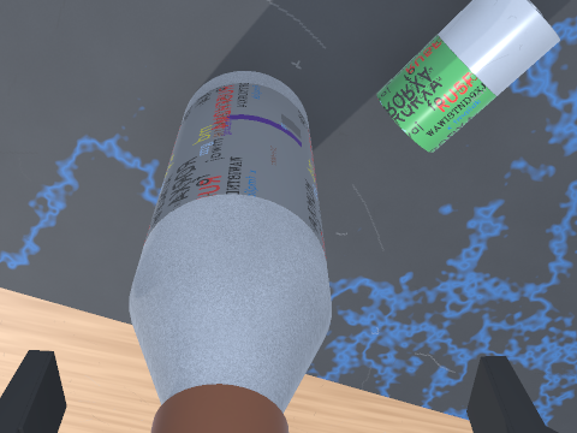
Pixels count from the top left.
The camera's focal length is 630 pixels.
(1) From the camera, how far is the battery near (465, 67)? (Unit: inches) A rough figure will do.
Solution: 9
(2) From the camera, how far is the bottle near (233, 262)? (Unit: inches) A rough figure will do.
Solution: 6
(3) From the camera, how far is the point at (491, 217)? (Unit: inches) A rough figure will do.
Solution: 12
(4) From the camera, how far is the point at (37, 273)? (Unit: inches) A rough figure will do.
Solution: 12
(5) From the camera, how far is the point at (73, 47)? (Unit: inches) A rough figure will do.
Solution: 10
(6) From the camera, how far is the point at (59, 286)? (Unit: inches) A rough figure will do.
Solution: 12
